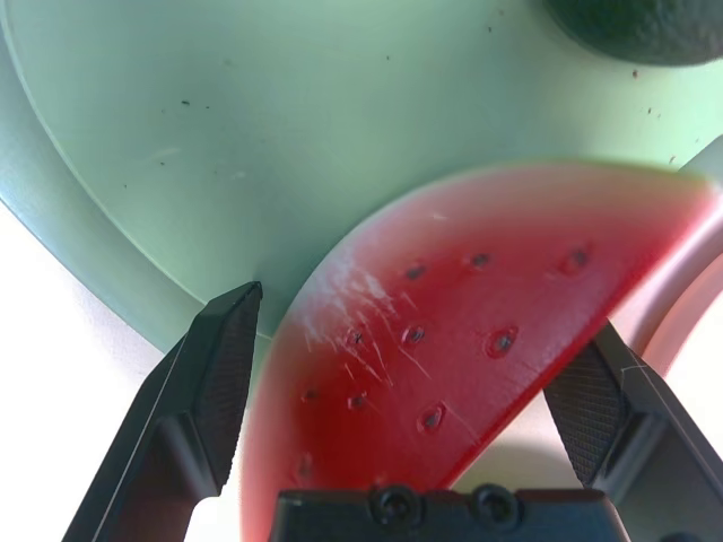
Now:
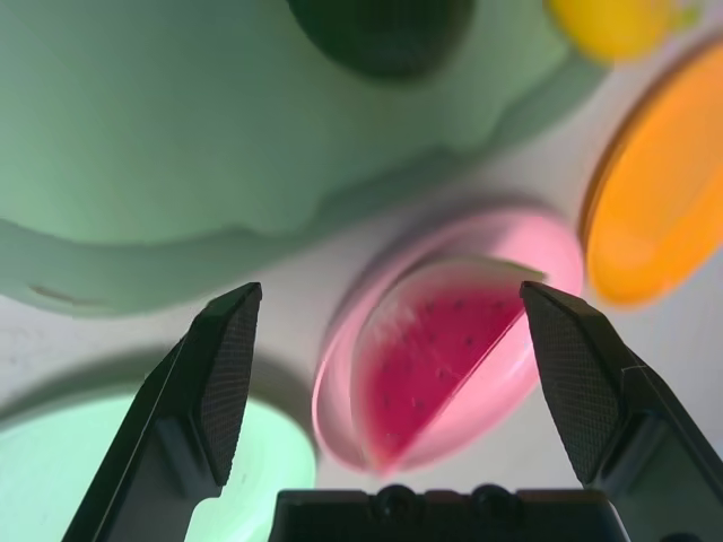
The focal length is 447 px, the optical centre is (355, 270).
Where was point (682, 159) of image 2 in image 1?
out of view
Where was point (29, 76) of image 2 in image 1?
[300, 168]
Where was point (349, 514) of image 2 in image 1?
on the gripper
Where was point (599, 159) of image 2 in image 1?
out of view
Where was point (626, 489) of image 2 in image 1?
on the gripper
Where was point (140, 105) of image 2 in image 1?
[401, 170]
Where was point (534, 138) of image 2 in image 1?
out of view
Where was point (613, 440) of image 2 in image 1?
on the gripper
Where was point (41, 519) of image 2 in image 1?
out of view
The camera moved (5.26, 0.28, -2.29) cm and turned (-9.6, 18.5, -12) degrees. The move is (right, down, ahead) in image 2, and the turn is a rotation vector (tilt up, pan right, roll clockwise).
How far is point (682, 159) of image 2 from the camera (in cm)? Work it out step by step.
Same point in image 1: out of view, so can't triangulate
Depth by eye ≈ 28.9 cm
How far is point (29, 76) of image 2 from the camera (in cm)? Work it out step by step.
Same point in image 1: (300, 168)
Lens distortion: small
With the camera's turn undone = (300, 168) rotated by (9.6, -18.5, 12) degrees = (170, 44)
Parallax in x = 170 - 29 = 141 px
Pixels from centre = 170 - 355 = -185 px
Depth = (focal length · move right - pixels from centre · move ahead) / parallax = (447 · 5.26 - (-185) · (-2.29)) / 141 = (2351.22 - 423.65) / 141 = 1927.57 / 141 = 13.7 cm
